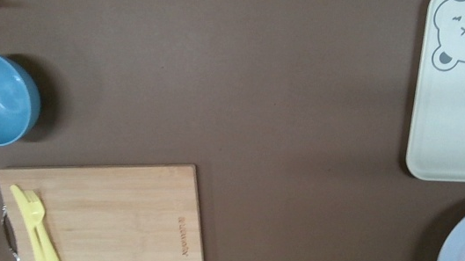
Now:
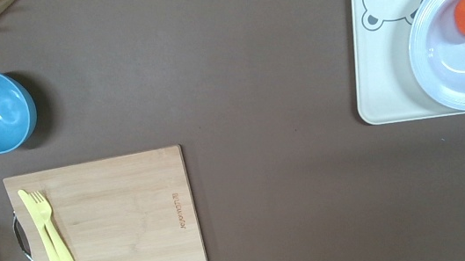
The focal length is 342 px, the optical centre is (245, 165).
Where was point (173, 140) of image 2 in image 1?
[188, 158]
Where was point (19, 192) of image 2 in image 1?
[12, 187]
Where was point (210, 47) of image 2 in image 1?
[247, 61]
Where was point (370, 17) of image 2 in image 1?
[443, 54]
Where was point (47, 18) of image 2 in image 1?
out of view
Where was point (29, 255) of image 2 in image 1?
[16, 253]
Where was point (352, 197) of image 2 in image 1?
[379, 253]
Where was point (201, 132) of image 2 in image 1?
[221, 155]
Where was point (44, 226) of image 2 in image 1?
[34, 227]
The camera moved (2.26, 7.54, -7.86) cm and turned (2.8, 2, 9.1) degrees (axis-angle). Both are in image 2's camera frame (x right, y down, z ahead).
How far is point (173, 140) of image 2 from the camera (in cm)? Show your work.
In image 1: (188, 158)
Lens distortion: small
Without the rotation = (188, 158) rotated by (-2.8, -2, -9.1) degrees = (177, 185)
Parallax in y = 185 - 140 = 45 px
Pixels from centre = 185 - 165 = 20 px
Depth = (focal length * move down - pixels from centre * move ahead) / parallax = (342 * 7.54 - 20 * (-7.86)) / 45 = (2578.68 - (-157.2)) / 45 = 2735.88 / 45 = 60.8 cm
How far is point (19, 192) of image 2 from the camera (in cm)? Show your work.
In image 1: (12, 187)
Lens distortion: small
Without the rotation = (12, 187) rotated by (-2.8, -2, -9.1) degrees = (0, 243)
Parallax in y = 243 - 192 = 51 px
Pixels from centre = 243 - 165 = 78 px
Depth = (focal length * move down - pixels from centre * move ahead) / parallax = (342 * 7.54 - 78 * (-7.86)) / 51 = (2578.68 - (-613.08)) / 51 = 3191.76 / 51 = 62.6 cm
